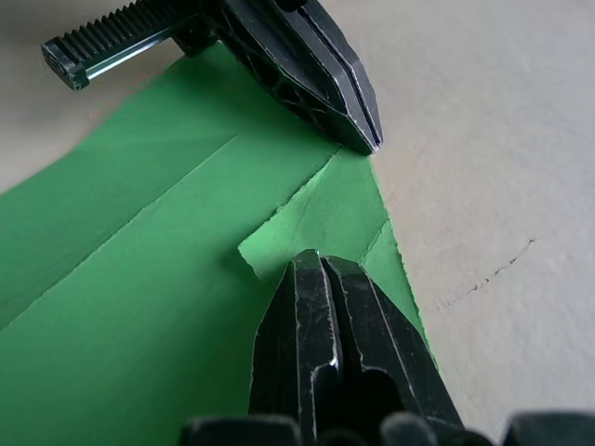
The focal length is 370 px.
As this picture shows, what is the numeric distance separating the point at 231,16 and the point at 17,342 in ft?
0.37

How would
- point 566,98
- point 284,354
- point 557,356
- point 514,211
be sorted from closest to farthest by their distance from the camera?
point 284,354 → point 557,356 → point 514,211 → point 566,98

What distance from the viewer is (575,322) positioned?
101 mm

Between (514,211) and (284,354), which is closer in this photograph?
(284,354)

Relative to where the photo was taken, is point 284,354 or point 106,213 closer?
point 284,354

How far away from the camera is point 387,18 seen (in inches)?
6.99

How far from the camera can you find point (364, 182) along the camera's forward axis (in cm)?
12.4

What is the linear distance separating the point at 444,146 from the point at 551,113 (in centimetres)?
5.2

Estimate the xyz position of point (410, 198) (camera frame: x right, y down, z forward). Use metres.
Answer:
(0.038, -0.007, 0.121)

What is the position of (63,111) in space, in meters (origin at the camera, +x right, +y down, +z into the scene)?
(-0.089, -0.042, 0.138)

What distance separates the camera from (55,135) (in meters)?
0.13

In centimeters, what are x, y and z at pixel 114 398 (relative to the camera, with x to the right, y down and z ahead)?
(-4.5, 4.3, 8.8)

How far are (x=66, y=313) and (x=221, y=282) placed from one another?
4.2 centimetres

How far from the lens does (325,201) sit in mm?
119

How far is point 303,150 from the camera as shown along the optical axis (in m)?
0.13

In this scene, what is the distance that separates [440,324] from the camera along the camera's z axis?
0.10m

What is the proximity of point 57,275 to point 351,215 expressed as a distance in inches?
3.50

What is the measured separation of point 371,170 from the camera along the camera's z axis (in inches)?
5.00

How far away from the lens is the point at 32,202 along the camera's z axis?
11.5 centimetres

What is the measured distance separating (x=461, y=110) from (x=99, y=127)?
139mm

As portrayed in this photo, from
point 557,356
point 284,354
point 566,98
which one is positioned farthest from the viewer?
point 566,98

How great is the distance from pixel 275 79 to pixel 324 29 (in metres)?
0.02
